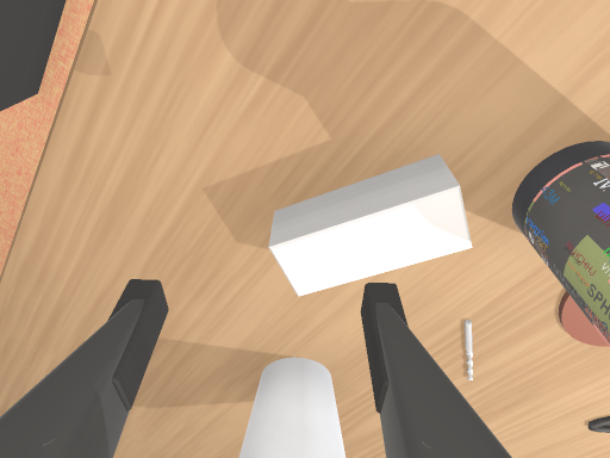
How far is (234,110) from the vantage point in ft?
0.567

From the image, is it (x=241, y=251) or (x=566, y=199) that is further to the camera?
(x=241, y=251)

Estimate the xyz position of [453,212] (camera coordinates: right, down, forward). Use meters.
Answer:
(0.065, -0.007, 0.163)

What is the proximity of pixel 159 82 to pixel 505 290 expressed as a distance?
22.9 cm

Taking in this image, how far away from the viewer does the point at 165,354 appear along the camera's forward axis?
11.09 inches

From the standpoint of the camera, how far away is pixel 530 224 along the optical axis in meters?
0.182

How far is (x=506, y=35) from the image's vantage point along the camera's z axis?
0.153 meters

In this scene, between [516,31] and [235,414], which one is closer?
[516,31]

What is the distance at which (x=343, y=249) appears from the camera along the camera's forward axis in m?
0.176

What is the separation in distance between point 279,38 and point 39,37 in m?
0.768

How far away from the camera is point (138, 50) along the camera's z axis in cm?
15.9

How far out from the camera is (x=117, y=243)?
0.723 ft

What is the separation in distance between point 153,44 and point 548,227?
190 millimetres

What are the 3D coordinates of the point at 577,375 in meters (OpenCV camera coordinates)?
(0.208, 0.112, 0.286)

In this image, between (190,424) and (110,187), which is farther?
(190,424)

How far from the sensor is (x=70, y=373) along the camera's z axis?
7.8 centimetres

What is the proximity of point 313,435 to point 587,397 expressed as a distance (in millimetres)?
236
